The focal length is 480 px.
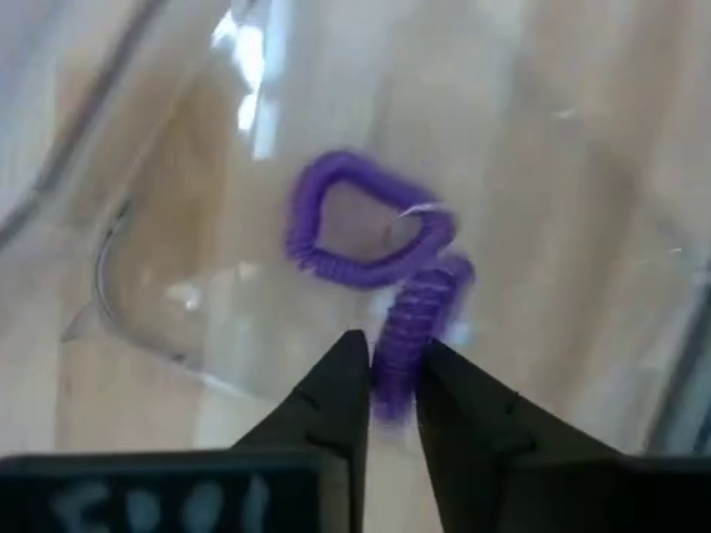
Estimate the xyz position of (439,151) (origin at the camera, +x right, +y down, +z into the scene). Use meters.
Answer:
(0.029, -0.040, 0.168)

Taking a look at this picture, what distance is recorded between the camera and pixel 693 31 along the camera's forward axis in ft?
0.640

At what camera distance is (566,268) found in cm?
20.6

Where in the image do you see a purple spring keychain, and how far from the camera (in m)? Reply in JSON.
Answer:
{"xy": [411, 333], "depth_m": 0.098}

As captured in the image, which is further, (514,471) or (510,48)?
(510,48)

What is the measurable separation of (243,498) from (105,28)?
5.12 inches

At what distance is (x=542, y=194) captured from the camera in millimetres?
190

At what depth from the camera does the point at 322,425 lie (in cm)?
6.5

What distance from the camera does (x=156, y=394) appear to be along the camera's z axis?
15.6 cm

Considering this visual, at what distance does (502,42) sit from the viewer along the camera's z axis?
0.165 meters

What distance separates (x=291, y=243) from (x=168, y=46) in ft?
0.214

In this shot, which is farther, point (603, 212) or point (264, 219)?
point (603, 212)

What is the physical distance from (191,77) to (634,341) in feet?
0.755

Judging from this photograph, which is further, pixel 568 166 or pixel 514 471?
pixel 568 166

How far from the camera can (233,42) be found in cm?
13.5

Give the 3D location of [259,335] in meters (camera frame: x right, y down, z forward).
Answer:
(-0.032, 0.023, 0.163)

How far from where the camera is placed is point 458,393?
7.6 cm

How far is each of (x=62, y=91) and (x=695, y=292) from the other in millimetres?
282
